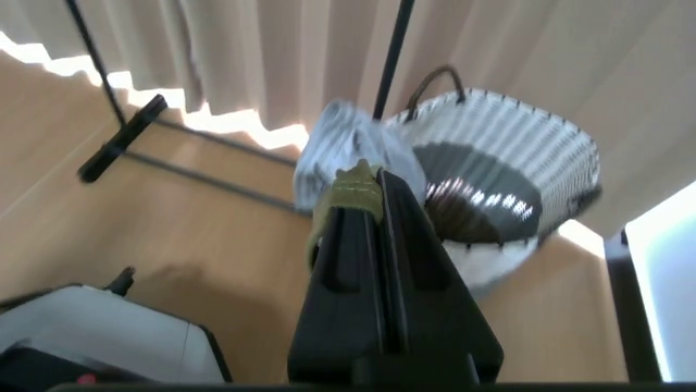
<question>Is pixel (137, 243) or pixel (41, 56) the nearer one?</question>
<answer>pixel (137, 243)</answer>
<question>Range to pixel (89, 364)? Report lengths in mm. A rough figure will do.</question>
<answer>512</answer>
<question>distance from camera to pixel (172, 58)? Report lengths in mm. A rough figure will do.</question>
<answer>1105</answer>
<question>At what distance from the camera does pixel (91, 108) appear? Report lengths in mm. A rough figure will do.</question>
<answer>1146</answer>
<question>For the log: distance between pixel (123, 71) and pixel (137, 243)? Report lengths in mm. A rough figure will do.</question>
<answer>662</answer>
<question>What distance separates pixel (262, 80) from the camera? Report lengths in mm. A rough figure will do.</question>
<answer>1005</answer>
<question>Along the viewing direction, how far away is pixel (123, 71)? Report lengths in mm. A rough figure will do.</question>
<answer>1199</answer>
